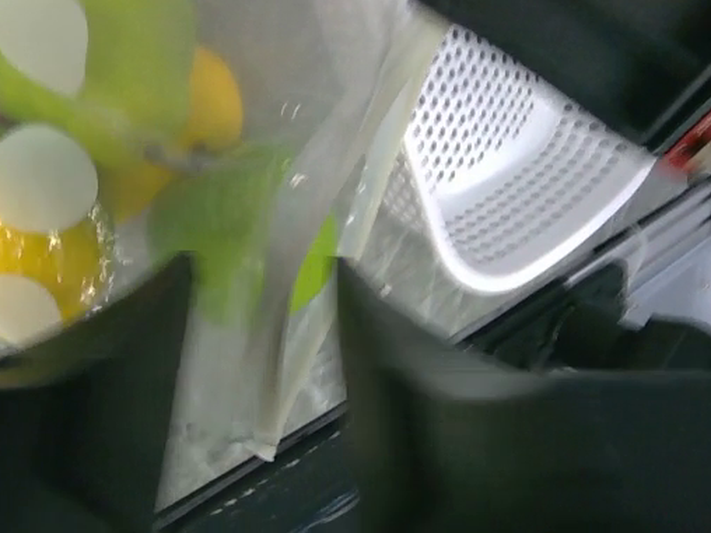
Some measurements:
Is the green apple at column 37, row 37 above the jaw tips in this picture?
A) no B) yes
B) yes
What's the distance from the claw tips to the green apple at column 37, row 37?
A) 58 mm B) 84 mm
B) 84 mm
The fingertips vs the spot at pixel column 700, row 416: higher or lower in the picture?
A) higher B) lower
A) higher
